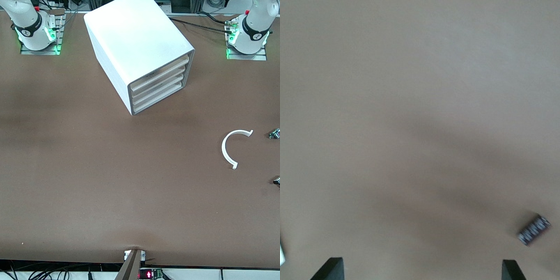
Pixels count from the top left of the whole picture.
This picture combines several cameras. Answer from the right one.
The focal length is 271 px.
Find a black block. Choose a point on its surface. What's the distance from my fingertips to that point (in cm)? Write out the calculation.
Where the fingertips would meet: at (425, 266), depth ~ 16.4 cm
Black block: at (534, 228), depth ~ 51.3 cm
Ahead = object depth - fingertip depth = 51.3 - 16.4 = 34.9 cm
Right of the fingertips ~ 18.5 cm
Down from the fingertips ~ 5.6 cm
Total distance = sqrt(ahead**2 + right**2 + down**2) = sqrt(34.9**2 + 18.5**2 + 5.6**2) = 39.9 cm
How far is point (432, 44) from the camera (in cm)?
47.1
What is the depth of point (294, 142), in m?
0.562
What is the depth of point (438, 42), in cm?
46.9
